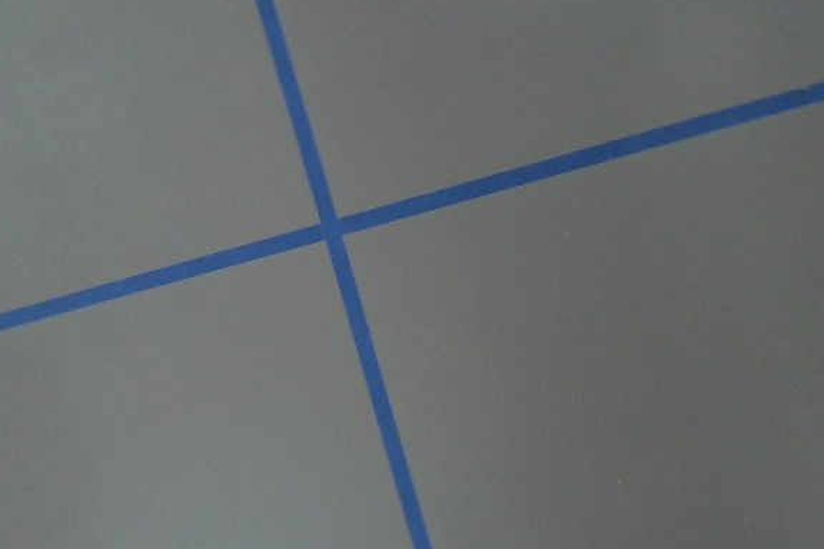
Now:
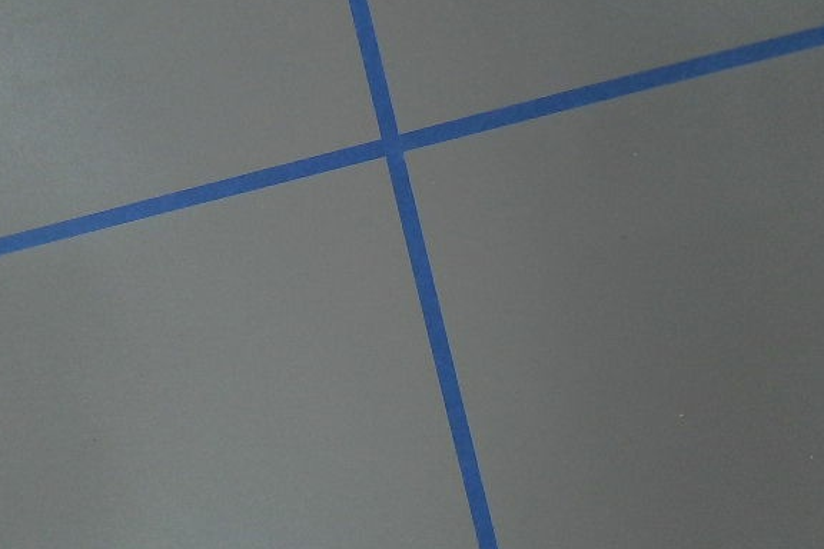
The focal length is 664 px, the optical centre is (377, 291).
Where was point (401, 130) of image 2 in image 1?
[339, 215]
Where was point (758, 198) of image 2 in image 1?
[684, 272]
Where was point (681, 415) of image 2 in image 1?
[616, 482]
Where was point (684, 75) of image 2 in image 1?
[610, 154]
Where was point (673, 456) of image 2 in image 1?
[608, 521]
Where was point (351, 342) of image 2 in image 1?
[298, 419]
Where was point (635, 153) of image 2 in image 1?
[565, 232]
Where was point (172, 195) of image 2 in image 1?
[121, 281]
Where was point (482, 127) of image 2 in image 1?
[417, 210]
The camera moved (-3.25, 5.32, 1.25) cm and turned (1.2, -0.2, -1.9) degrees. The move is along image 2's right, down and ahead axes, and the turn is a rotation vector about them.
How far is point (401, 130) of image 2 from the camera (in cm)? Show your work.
In image 1: (339, 215)
Lens distortion: small
Without the rotation = (339, 215) rotated by (-1.2, 0.2, 1.9) degrees = (344, 228)
Parallax in y = 228 - 130 = 98 px
Pixels from centre = 228 - 291 = -63 px
Depth = (focal length * move down - pixels from centre * move ahead) / parallax = (664 * 5.32 - (-63) * 1.25) / 98 = (3532.48 - (-78.75)) / 98 = 3611.23 / 98 = 36.8 cm
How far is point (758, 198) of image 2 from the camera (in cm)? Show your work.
In image 1: (684, 272)
Lens distortion: small
Without the rotation = (684, 272) rotated by (-1.2, 0.2, 1.9) degrees = (687, 296)
Parallax in y = 296 - 198 = 98 px
Pixels from centre = 296 - 291 = 5 px
Depth = (focal length * move down - pixels from centre * move ahead) / parallax = (664 * 5.32 - 5 * 1.25) / 98 = (3532.48 - 6.25) / 98 = 3526.23 / 98 = 36.0 cm
